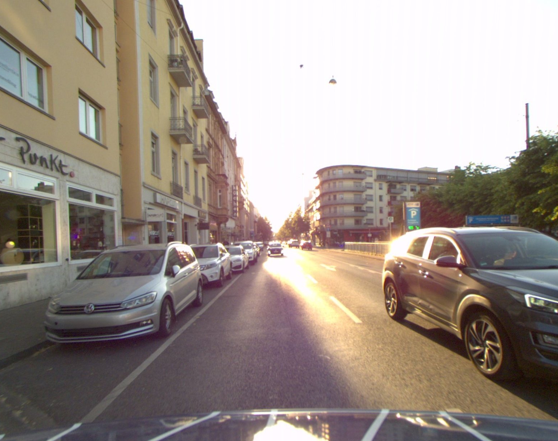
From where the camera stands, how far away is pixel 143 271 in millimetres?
5861

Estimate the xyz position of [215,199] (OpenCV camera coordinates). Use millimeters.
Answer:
(-6933, -2183, 35445)

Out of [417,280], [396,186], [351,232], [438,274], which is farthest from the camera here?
[396,186]

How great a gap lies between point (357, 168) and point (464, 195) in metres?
42.6

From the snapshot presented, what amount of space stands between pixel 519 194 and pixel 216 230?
28.7 meters

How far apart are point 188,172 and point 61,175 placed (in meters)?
15.4

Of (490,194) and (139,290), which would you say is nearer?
(139,290)

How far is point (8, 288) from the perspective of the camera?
7.69 meters

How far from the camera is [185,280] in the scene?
6.81 m

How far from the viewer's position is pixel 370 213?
252 ft

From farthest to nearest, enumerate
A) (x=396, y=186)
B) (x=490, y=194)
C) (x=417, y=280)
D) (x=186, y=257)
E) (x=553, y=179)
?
(x=396, y=186), (x=490, y=194), (x=553, y=179), (x=186, y=257), (x=417, y=280)

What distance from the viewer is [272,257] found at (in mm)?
32997

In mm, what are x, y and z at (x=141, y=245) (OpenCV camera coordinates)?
(-6720, 1237, 15709)

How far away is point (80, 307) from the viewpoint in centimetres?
472

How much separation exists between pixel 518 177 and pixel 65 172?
2745 centimetres

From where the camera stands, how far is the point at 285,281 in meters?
13.2

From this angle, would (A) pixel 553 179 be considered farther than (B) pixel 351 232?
No

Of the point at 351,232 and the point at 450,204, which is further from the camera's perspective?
the point at 351,232

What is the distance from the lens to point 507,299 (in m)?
3.32

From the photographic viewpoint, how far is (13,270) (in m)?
8.17

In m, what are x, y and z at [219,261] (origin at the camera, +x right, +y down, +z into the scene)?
(-2.24, 1.54, 12.14)

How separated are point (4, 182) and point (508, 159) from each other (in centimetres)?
2814

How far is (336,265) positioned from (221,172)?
76.8 ft
